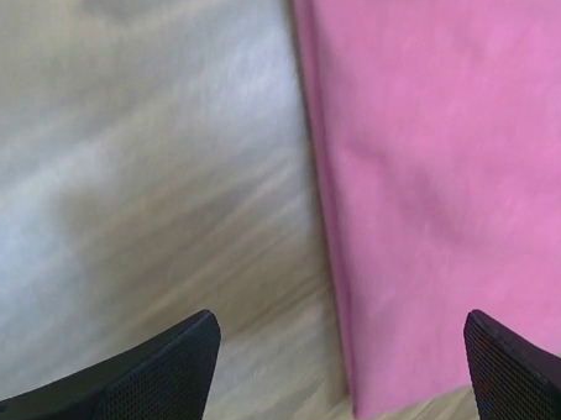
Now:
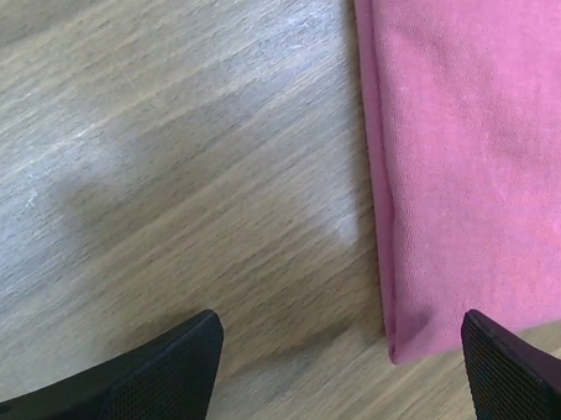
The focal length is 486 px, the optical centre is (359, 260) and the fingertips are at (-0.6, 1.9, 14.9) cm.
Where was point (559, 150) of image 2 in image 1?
[490, 233]
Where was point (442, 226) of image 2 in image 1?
[393, 302]
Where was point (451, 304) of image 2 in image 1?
[404, 366]
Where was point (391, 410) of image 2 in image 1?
out of view
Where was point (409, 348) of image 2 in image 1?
[370, 404]
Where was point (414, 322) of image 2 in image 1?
[373, 382]
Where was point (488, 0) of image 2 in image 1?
[422, 117]
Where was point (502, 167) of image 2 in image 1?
[442, 251]
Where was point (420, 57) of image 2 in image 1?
[366, 167]
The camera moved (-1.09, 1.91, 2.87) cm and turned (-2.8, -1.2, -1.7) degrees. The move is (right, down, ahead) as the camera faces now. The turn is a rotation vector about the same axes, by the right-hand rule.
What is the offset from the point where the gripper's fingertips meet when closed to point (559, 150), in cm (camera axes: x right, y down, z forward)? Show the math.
In image 1: (490, 233)
Lens distortion: small
Corrected for the turn = (490, 233) rotated by (2.8, 1.2, 1.7) degrees = (503, 213)
Parallax in y = 213 - 150 = 63 px
Pixels from centre = 213 - 260 = -47 px
Depth = (focal length × move down - pixels from centre × move ahead) / parallax = (486 × 1.91 - (-47) × 2.87) / 63 = (928.26 - (-134.89)) / 63 = 1063.15 / 63 = 16.9 cm
Right of the camera = (x - centre x) × depth / focal length = (559 - 359) × 16.9 / 486 = 7.0 cm
Down from the camera = (y - centre y) × depth / focal length = (150 - 260) × 16.9 / 486 = -3.8 cm
Offset = (right, down, depth) - fingertips = (7.0, -3.8, 16.9) - (-0.6, 1.9, 14.9) = (7.6, -5.7, 2.0) cm
Between the fingers? no
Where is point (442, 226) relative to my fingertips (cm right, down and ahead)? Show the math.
In image 1: (393, 302)
Lens distortion: small
Corrected for the turn = (393, 302) rotated by (2.8, 1.2, 1.7) degrees = (402, 279)
Parallax in y = 279 - 226 = 53 px
Pixels from centre = 279 - 260 = 19 px
Depth = (focal length × move down - pixels from centre × move ahead) / parallax = (486 × 1.91 - 19 × 2.87) / 53 = (928.26 - 54.53) / 53 = 873.73 / 53 = 16.5 cm
Right of the camera = (x - centre x) × depth / focal length = (442 - 359) × 16.5 / 486 = 2.8 cm
Down from the camera = (y - centre y) × depth / focal length = (226 - 260) × 16.5 / 486 = -1.2 cm
Offset = (right, down, depth) - fingertips = (2.8, -1.2, 16.5) - (-0.6, 1.9, 14.9) = (3.4, -3.1, 1.6) cm
Between the fingers? no
